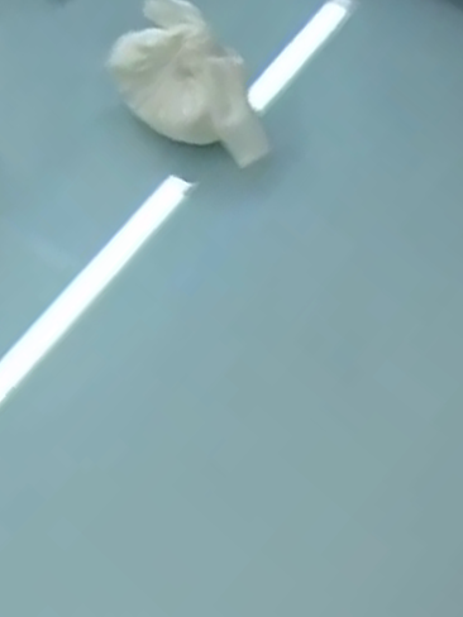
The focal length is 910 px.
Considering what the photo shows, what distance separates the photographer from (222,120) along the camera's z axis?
1.239ft

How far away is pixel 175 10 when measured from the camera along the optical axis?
0.378m

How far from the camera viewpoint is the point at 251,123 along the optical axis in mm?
378

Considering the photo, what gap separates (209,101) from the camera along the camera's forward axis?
0.375 metres

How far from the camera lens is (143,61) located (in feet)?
1.238

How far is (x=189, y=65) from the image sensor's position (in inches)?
14.85
